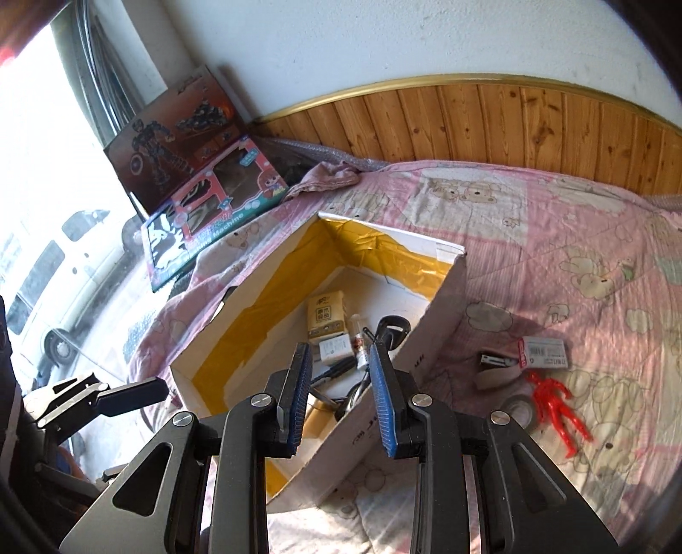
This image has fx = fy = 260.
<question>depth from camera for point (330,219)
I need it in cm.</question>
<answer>36.3</answer>
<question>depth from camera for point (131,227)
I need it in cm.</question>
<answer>365.0</answer>
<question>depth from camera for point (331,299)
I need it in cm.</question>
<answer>38.6</answer>
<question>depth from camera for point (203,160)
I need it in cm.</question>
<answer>71.0</answer>
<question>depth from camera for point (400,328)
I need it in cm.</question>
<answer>31.8</answer>
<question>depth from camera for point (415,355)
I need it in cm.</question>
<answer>21.7</answer>
